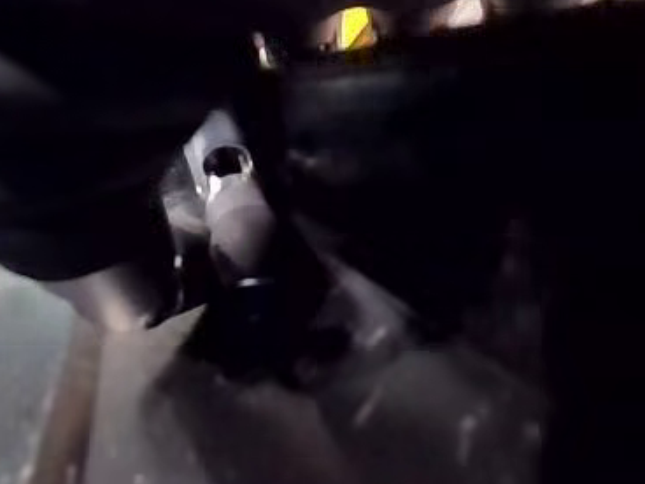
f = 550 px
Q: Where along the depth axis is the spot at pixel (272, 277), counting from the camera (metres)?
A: 0.114 m
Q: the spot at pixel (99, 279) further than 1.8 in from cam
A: yes
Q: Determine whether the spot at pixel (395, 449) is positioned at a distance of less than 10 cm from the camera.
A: yes
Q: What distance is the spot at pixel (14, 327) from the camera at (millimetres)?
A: 145 mm
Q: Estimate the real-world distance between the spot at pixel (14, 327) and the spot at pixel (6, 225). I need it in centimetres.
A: 8.9 cm
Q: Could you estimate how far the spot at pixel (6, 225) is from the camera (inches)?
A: 2.8 in
